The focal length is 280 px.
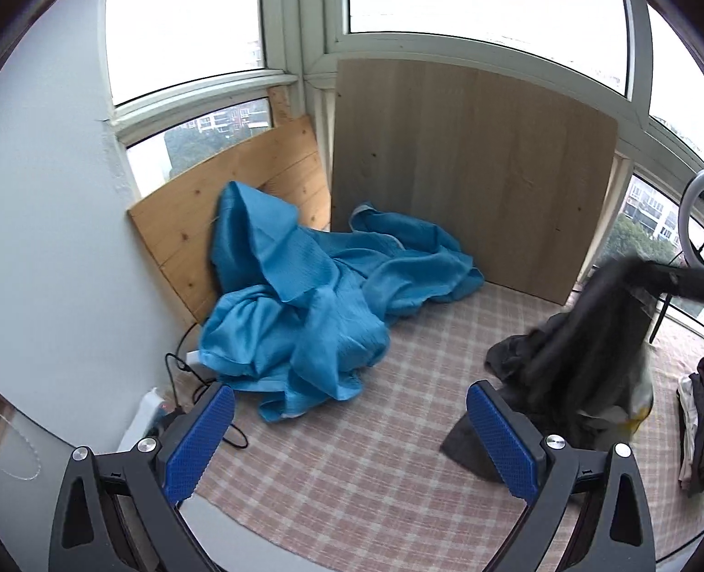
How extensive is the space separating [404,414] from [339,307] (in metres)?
0.17

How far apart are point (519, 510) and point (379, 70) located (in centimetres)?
72.5

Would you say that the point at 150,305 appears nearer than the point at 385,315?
Yes

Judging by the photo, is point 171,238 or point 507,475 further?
point 171,238

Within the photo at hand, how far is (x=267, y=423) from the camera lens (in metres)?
0.34

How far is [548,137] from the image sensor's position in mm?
340

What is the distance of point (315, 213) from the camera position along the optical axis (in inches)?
24.60

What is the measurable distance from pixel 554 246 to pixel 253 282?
53.8 cm

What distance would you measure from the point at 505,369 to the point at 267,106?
63.6cm

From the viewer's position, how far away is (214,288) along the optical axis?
40.6 cm

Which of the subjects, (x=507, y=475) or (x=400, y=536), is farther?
(x=400, y=536)

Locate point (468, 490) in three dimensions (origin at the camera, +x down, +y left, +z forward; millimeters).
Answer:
(261, -151, 267)

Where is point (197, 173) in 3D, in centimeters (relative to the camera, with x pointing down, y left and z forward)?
(-16.5, 22.2, 33.9)

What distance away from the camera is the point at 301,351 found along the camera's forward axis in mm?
346

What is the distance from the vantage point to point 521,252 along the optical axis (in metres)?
0.47

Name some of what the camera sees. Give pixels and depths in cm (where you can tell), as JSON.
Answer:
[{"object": "crumpled blue cloth", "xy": [310, 302], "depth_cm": 37.6}, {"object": "white power strip", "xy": [141, 421], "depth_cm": 29.4}, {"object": "dark grey garment", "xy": [579, 352]}, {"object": "black cable", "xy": [191, 370]}]

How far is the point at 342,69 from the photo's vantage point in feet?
1.37

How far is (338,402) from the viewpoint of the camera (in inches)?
14.52
